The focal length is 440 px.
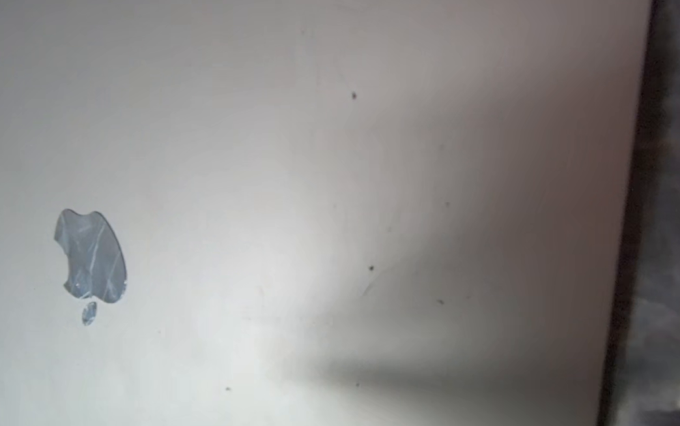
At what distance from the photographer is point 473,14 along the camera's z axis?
91mm

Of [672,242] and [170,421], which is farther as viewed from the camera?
[170,421]

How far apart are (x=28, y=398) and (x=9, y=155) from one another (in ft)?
0.288

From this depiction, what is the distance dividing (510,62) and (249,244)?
0.076 m

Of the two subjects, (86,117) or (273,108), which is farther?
(86,117)

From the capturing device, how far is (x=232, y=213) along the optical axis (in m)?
0.122

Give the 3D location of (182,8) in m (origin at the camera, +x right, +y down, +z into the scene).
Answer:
(-0.040, -0.049, 0.123)

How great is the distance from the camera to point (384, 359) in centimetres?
10.9

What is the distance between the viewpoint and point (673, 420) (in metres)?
0.085

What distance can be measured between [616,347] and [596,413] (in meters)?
0.016

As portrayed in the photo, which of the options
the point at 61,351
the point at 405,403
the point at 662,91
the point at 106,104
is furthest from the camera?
the point at 61,351

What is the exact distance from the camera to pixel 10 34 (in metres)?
0.156

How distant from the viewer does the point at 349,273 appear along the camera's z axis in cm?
10.9

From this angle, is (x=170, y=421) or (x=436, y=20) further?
(x=170, y=421)

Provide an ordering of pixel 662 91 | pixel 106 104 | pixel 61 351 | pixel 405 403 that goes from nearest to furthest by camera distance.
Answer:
1. pixel 662 91
2. pixel 405 403
3. pixel 106 104
4. pixel 61 351

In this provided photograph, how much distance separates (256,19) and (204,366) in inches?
3.66

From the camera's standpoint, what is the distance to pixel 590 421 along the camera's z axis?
0.094 m

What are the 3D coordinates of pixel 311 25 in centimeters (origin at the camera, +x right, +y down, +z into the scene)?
(-0.6, -3.9, 10.6)

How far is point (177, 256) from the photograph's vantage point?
133 millimetres

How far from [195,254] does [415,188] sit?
0.068 meters

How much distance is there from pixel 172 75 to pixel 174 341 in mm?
73

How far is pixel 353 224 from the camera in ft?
0.351

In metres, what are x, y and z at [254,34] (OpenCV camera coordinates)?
(-0.020, -0.040, 0.113)
